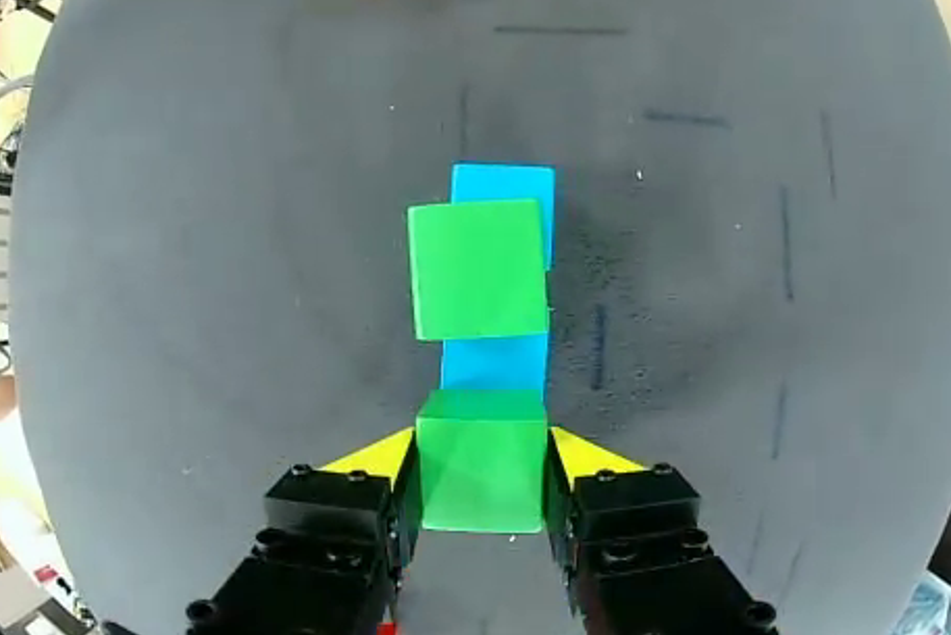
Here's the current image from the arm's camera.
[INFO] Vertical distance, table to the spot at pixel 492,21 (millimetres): 0
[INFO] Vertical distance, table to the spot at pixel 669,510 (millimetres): 88
